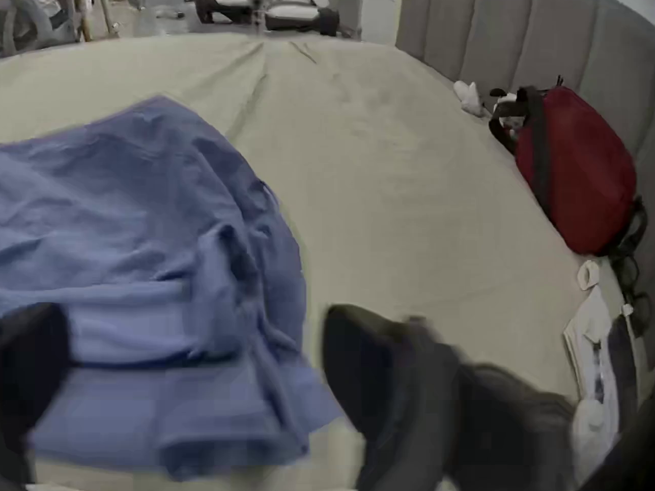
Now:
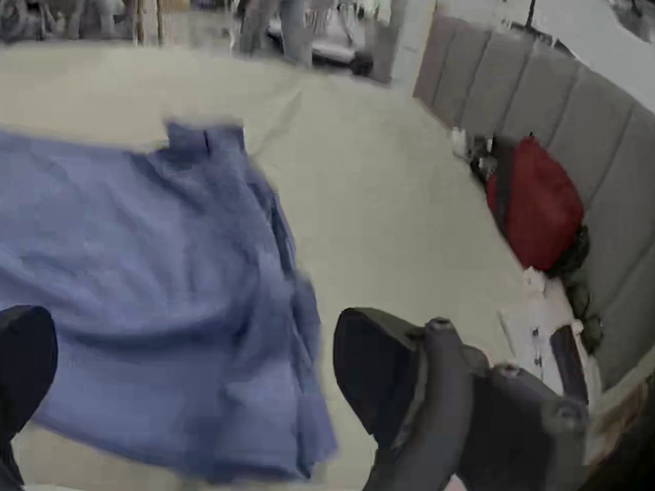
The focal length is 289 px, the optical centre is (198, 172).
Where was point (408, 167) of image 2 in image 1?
[422, 142]
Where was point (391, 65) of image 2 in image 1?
[359, 19]
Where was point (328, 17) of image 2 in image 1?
out of view
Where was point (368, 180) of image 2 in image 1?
[379, 177]
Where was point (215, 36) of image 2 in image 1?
[170, 21]
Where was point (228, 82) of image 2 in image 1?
[171, 67]
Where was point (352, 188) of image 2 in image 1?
[359, 196]
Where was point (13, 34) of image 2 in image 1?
out of view
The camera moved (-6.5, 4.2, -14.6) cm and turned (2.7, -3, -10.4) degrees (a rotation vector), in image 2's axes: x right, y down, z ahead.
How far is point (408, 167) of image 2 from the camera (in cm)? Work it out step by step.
Same point in image 1: (422, 142)
Lens distortion: too large to triangulate
Depth by eye ≈ 46.0 cm
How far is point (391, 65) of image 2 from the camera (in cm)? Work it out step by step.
Same point in image 1: (359, 19)
Lens distortion: too large to triangulate
Depth by eye ≈ 244.7 cm
